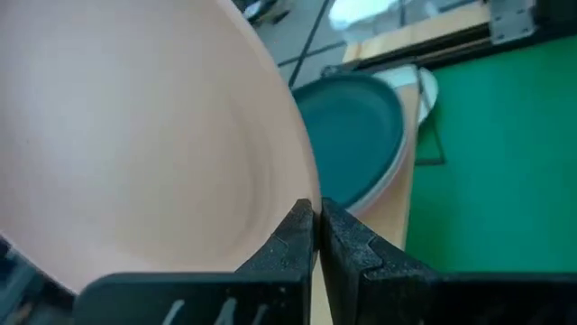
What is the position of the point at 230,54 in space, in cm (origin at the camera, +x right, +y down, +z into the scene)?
(-2.2, -4.0, 10.5)

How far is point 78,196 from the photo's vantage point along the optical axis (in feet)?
0.53

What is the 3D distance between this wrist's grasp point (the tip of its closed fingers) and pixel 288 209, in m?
0.01

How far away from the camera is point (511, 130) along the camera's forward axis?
1.250 ft

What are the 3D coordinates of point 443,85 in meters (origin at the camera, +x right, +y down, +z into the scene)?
(0.256, -0.134, 0.488)

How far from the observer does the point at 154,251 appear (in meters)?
0.16

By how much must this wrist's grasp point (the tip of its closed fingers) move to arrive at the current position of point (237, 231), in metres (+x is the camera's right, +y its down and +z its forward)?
(-0.036, 0.013, 0.032)

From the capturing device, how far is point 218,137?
129mm

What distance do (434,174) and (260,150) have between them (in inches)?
14.06

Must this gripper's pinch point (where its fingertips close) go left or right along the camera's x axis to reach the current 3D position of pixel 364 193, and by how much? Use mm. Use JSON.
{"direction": "right", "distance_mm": 45}

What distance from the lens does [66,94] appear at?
13.8 cm

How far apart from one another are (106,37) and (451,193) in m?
0.40

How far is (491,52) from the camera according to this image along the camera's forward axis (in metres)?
0.47

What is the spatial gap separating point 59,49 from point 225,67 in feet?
0.27

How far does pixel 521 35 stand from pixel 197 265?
551 mm

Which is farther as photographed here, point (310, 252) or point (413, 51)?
point (413, 51)

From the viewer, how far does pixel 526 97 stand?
39.5 cm

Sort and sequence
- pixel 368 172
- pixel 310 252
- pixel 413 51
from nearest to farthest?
pixel 310 252, pixel 368 172, pixel 413 51

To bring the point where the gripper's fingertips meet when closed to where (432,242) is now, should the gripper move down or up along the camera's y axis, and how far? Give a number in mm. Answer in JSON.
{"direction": "down", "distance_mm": 76}

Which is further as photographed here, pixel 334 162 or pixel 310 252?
pixel 334 162

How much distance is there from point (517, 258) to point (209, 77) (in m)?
0.35

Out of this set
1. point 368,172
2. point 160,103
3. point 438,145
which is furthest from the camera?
point 438,145

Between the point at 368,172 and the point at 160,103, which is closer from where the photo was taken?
the point at 160,103

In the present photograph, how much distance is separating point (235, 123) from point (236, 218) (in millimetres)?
47

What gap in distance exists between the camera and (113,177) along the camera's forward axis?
0.505 feet

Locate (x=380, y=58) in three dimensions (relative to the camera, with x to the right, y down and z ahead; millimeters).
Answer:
(181, -217, 591)

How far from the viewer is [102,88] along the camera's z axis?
13.4cm
